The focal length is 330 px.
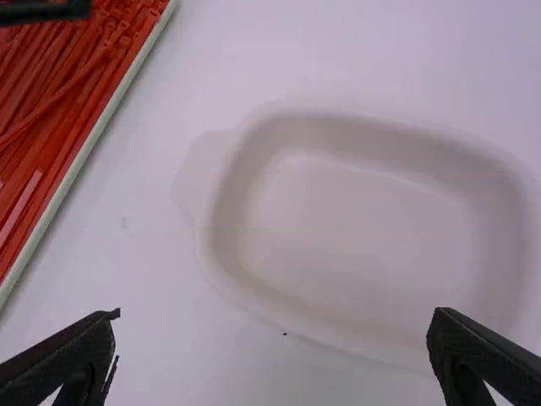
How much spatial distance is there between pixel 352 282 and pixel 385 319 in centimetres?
3.0

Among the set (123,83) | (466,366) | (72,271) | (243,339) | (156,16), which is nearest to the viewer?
(466,366)

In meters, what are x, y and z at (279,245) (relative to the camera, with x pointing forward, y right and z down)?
(0.231, 0.005, 0.027)

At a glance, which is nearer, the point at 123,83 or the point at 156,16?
the point at 123,83

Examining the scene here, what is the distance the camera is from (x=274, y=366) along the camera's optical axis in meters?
0.206

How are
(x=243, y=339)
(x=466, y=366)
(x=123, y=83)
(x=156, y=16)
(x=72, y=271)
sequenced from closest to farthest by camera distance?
(x=466, y=366), (x=243, y=339), (x=72, y=271), (x=123, y=83), (x=156, y=16)

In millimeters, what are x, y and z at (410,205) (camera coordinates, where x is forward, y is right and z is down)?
(234, 98, -1)

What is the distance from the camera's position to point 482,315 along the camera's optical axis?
192 mm

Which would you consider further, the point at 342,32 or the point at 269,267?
the point at 342,32

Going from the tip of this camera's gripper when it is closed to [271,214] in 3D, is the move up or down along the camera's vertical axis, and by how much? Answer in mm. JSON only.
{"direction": "up", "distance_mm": 29}

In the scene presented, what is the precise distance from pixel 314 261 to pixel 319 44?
200 millimetres

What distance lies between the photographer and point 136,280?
0.765ft

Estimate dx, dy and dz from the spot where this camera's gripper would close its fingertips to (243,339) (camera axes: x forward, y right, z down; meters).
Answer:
(0.119, -0.019, 0.051)

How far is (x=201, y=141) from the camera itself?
0.220 meters

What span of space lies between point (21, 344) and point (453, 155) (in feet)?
1.042

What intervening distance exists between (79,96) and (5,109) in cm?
6.3

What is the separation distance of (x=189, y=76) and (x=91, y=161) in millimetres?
113

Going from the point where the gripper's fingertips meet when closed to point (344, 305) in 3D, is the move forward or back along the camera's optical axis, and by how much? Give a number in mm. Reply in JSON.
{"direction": "forward", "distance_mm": 119}

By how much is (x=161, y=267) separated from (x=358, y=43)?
25.4cm

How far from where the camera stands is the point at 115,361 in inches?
8.44

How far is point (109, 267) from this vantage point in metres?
0.238

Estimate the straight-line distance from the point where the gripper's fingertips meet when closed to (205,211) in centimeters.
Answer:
11.9

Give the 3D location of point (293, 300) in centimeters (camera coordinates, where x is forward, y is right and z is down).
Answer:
(21.6, 1.4, 6.1)

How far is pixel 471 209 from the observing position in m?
0.224

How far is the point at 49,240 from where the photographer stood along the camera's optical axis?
0.817 ft

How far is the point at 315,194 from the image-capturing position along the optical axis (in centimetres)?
24.3

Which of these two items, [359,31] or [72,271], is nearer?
[72,271]
